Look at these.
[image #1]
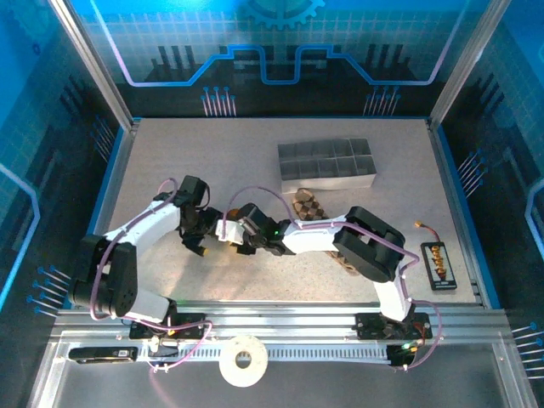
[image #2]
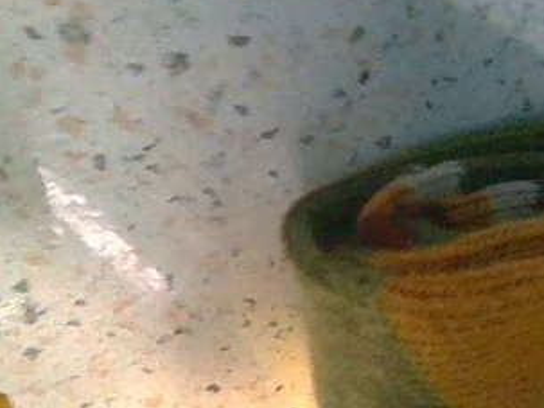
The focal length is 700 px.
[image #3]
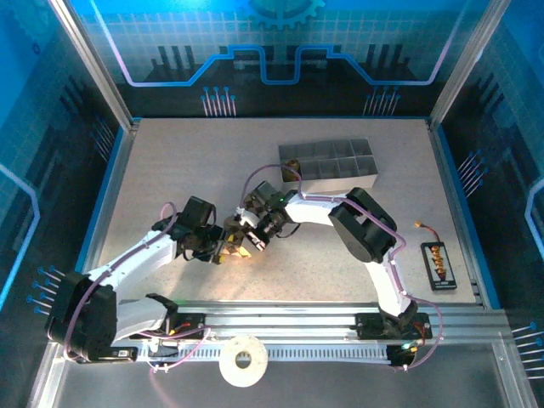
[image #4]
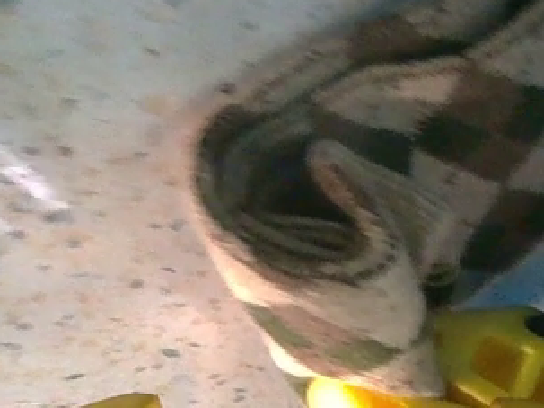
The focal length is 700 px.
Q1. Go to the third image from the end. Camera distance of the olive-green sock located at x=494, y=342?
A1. 8.7 cm from the camera.

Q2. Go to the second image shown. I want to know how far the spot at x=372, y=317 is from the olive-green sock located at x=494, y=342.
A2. Somewhere around 1.6 cm.

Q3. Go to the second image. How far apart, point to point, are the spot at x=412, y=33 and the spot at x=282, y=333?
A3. 6.3 cm or so.

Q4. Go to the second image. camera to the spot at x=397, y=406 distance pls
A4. 9.4 cm from the camera.

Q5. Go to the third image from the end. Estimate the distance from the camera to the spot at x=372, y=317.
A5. Close to 8.9 cm.

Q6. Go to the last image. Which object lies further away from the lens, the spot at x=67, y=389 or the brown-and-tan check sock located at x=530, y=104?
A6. the spot at x=67, y=389

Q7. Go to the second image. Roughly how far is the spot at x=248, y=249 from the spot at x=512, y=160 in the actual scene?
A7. Around 4.6 cm.

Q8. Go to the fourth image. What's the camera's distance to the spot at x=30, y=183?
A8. Close to 11.1 cm.

